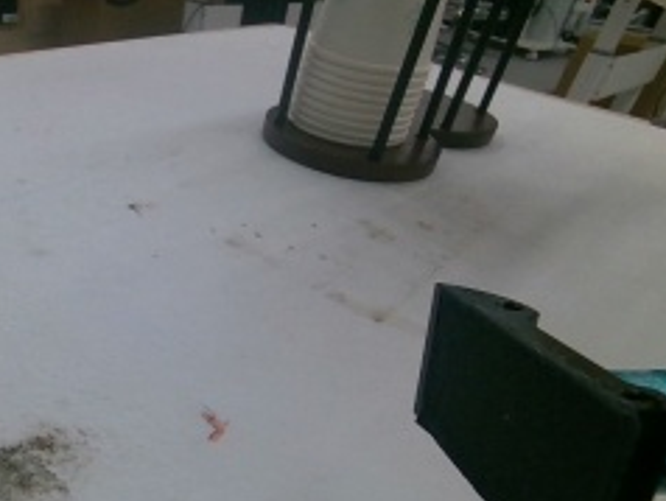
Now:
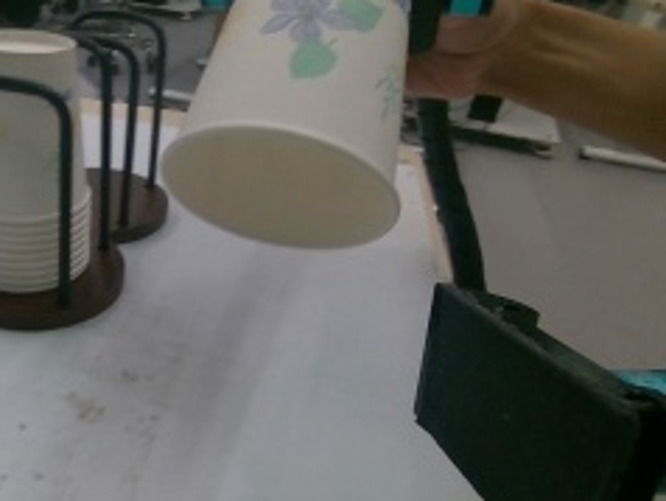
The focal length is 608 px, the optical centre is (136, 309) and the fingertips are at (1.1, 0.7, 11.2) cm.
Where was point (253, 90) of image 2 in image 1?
out of view
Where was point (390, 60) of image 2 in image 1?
out of view
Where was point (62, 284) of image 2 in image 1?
[377, 143]
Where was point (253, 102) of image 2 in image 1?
out of view
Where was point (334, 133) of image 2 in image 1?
out of view
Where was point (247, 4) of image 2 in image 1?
out of view
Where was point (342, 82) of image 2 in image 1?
out of view
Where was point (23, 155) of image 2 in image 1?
[386, 0]
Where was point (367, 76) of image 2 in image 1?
out of view
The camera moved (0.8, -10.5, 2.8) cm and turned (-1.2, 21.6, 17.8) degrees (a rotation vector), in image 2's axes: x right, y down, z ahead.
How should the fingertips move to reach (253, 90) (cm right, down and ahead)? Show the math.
Same point in image 1: out of view, so can't triangulate
Depth by eye ≈ 15.3 cm
Right of the camera = (x - centre x) × depth / focal length = (253 - 136) × 15.3 / 608 = 2.9 cm
Down from the camera = (y - centre y) × depth / focal length = (90 - 309) × 15.3 / 608 = -5.5 cm
Offset = (right, down, depth) - fingertips = (2.9, -5.5, 15.3) - (1.1, 0.7, 11.2) = (1.8, -6.2, 4.1) cm
Between the fingers? no
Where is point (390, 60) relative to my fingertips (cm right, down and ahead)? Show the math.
Same point in image 1: out of view, so can't triangulate
Depth by eye ≈ 16.0 cm
Right of the camera = (x - centre x) × depth / focal length = (390 - 136) × 16.0 / 608 = 6.7 cm
Down from the camera = (y - centre y) × depth / focal length = (60 - 309) × 16.0 / 608 = -6.6 cm
Offset = (right, down, depth) - fingertips = (6.7, -6.6, 16.0) - (1.1, 0.7, 11.2) = (5.6, -7.3, 4.8) cm
Between the fingers? no
